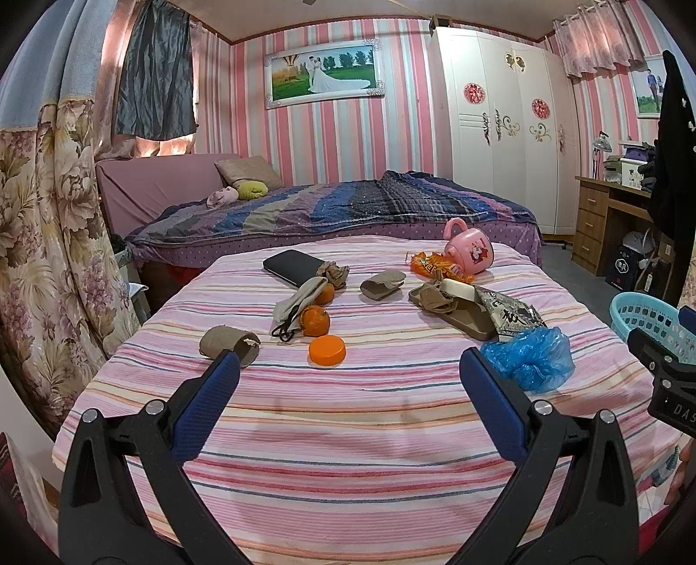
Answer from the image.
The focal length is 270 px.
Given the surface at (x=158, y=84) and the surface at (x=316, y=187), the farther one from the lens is the surface at (x=316, y=187).
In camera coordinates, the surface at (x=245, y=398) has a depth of 0.224 metres.
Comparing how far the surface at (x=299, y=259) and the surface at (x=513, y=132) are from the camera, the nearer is the surface at (x=299, y=259).
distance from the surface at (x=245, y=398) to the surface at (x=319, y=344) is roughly 0.099 metres
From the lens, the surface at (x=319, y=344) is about 0.284 metres away.
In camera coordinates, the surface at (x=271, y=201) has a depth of 1.512 metres.
